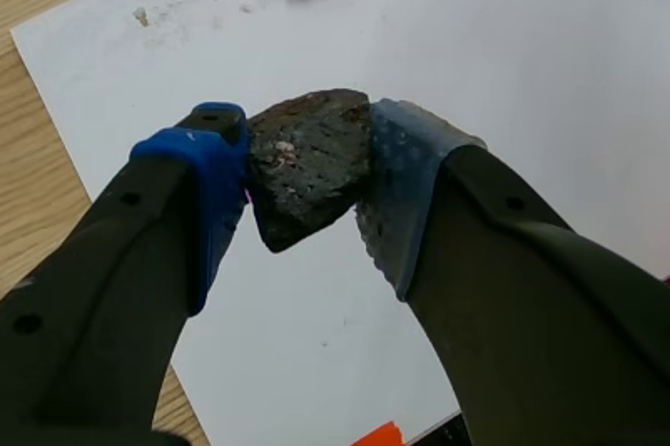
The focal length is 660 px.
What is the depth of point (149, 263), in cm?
9.9
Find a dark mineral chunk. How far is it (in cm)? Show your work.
Pixel: (311, 146)
Edges: (306, 96), (315, 231)
Apparent span = √((315 − 306)² + (231 − 96)²) = 135 px
Real span ≈ 2.7 cm
Depth = focal length × real span / apparent span = 660 × 2.7 / 135 = 13.2 cm
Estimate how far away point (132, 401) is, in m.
0.10
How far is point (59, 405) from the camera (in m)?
0.07
